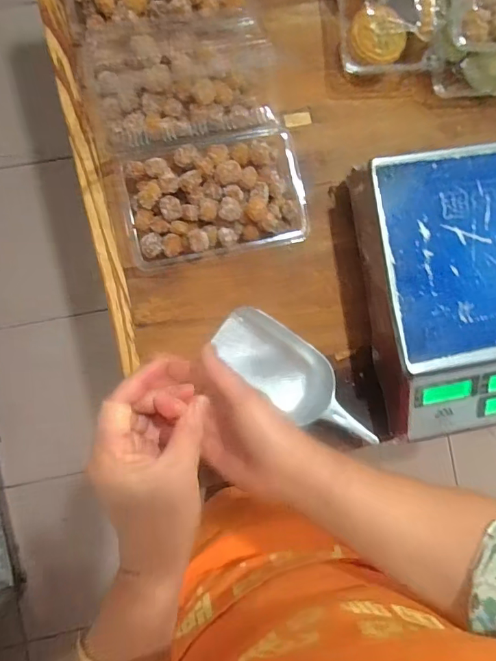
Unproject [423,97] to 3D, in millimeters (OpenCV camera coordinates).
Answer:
(227, -301, 598)

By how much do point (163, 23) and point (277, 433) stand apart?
0.488m

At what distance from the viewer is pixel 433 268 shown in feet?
1.621

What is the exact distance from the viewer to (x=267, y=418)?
340mm

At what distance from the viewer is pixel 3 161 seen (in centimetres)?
132.8

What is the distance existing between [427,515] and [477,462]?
1100mm

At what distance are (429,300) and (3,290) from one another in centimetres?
117.9

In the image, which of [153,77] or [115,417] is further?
[153,77]

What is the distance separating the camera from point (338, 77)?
0.582 metres

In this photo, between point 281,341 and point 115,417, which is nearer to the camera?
point 115,417

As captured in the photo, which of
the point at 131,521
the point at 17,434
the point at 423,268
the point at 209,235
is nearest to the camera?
the point at 131,521

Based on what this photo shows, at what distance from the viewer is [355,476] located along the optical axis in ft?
1.053

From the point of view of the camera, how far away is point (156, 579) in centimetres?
29.5

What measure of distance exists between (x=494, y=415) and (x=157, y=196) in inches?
18.74

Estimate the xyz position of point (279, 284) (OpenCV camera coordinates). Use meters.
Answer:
(0.041, -0.058, 0.595)

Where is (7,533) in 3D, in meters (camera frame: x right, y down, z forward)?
(-0.621, 0.524, 1.196)

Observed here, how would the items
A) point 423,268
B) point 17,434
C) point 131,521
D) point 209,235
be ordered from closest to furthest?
point 131,521 < point 423,268 < point 209,235 < point 17,434

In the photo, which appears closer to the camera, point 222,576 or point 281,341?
point 222,576

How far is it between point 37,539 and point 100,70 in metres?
1.223

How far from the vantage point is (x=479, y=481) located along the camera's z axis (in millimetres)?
1260

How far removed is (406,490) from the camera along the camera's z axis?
1.039ft

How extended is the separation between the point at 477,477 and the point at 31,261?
141.7cm

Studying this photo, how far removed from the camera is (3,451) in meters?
1.219
